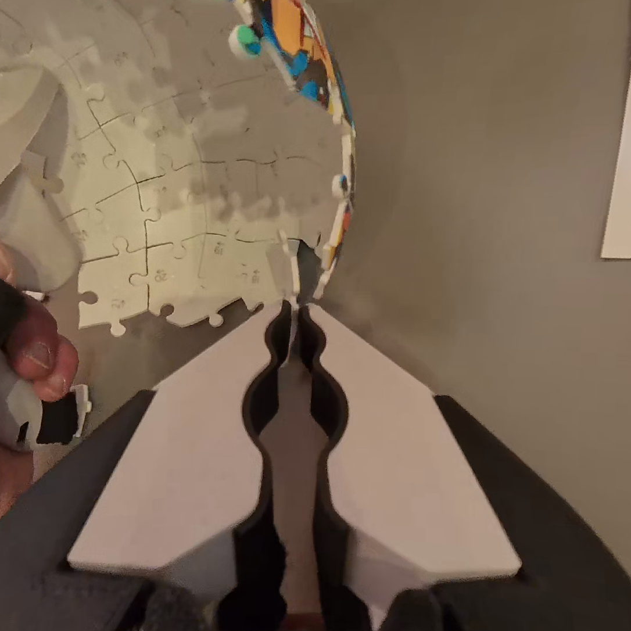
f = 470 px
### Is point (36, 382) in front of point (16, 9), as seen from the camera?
No

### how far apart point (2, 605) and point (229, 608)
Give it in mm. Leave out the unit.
108

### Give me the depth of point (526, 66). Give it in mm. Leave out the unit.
146

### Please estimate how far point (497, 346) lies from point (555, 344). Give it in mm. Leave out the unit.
14

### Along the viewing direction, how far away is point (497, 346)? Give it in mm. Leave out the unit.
128

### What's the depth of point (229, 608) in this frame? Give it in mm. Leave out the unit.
144

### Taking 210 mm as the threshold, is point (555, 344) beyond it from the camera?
No

